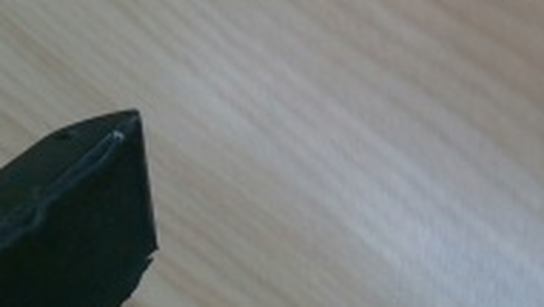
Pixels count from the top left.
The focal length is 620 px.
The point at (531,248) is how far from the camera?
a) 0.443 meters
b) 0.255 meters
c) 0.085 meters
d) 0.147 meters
d) 0.147 meters
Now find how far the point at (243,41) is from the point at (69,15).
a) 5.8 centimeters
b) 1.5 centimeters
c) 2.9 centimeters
a) 5.8 centimeters
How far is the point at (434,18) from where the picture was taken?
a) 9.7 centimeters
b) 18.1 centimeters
b) 18.1 centimeters
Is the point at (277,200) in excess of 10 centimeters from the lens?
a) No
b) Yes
b) Yes
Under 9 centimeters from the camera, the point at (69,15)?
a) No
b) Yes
a) No
